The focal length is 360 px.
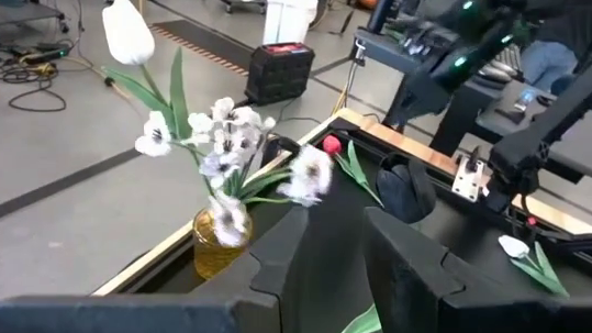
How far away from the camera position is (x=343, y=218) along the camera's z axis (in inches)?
23.74

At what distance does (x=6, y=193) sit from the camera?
1.530 metres

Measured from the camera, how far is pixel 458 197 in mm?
707

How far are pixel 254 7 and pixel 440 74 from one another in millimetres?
4460

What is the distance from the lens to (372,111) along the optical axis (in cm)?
298.2

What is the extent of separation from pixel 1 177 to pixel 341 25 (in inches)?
164.24

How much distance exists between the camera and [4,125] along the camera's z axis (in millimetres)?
1857

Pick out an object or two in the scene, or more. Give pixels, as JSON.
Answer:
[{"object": "yellow vase", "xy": [220, 250]}]

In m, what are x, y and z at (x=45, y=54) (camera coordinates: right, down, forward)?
(-1.752, -0.785, 2.496)

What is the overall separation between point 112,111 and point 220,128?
2177mm

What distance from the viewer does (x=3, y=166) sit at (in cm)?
164.7

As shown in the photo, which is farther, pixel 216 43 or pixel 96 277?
pixel 216 43

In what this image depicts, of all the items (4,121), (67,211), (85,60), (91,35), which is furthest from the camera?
(91,35)

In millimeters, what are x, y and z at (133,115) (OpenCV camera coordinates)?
(-992, -309, 2188)

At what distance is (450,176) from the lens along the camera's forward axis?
0.762m

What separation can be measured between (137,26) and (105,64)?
2746mm

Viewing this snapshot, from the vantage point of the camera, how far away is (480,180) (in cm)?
76.6
